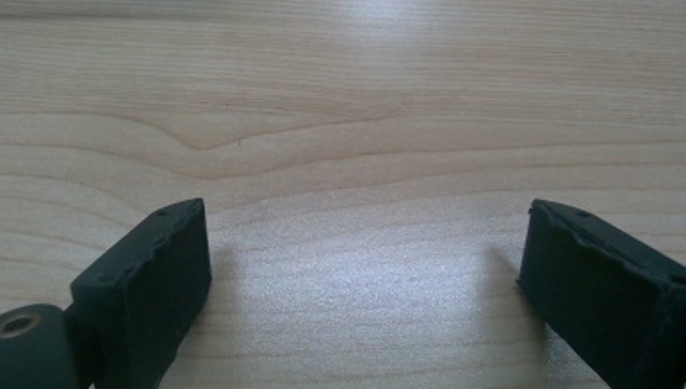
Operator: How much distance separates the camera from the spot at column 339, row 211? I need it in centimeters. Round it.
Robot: 11 cm.
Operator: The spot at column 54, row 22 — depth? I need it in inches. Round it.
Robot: 6 in.
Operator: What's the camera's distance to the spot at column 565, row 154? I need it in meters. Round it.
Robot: 0.13 m.
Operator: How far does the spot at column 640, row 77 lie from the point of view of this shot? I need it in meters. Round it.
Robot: 0.14 m.
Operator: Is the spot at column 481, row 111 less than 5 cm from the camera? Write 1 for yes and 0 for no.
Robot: 0
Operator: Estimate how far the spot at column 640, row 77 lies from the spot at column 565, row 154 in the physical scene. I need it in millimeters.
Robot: 51 mm.
